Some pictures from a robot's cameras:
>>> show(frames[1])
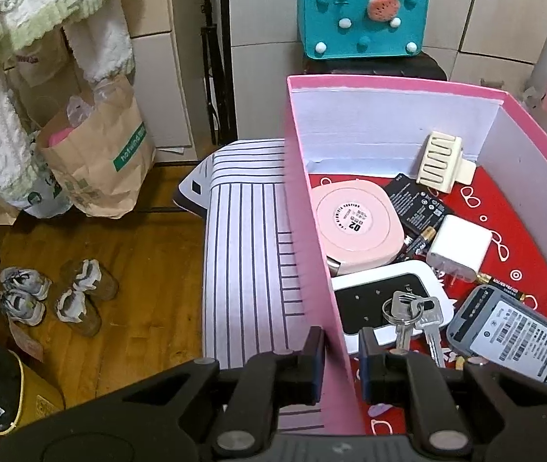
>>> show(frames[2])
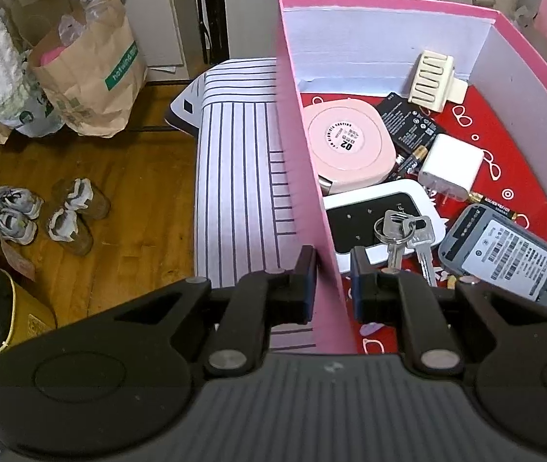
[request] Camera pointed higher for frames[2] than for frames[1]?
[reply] no
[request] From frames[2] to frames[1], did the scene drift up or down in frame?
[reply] down
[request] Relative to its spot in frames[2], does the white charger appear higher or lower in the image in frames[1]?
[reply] lower
